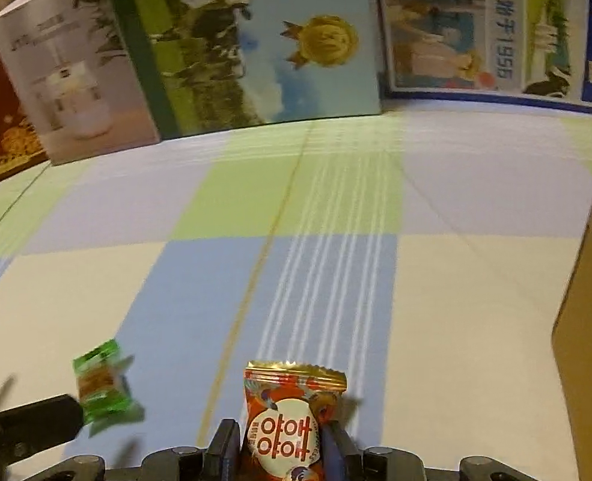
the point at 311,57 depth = 342 millimeters
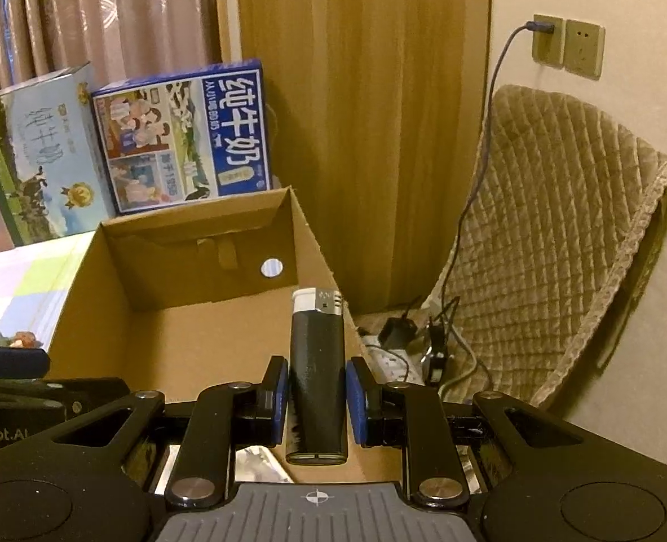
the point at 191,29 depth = 1227 millimeters
